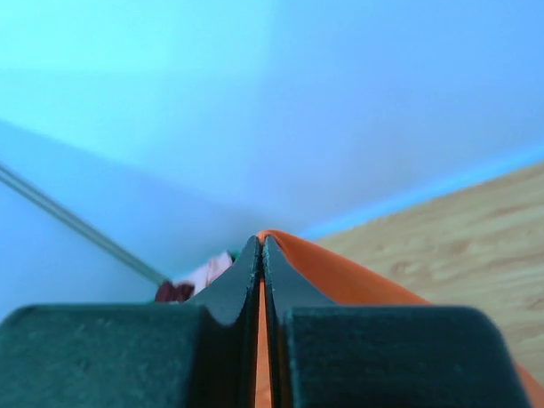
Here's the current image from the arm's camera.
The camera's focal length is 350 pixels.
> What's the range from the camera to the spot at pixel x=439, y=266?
67.1 cm
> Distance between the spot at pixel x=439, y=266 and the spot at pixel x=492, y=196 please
18.5 cm
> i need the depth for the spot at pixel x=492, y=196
69.9 cm
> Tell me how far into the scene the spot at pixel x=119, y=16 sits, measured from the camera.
58.7 cm
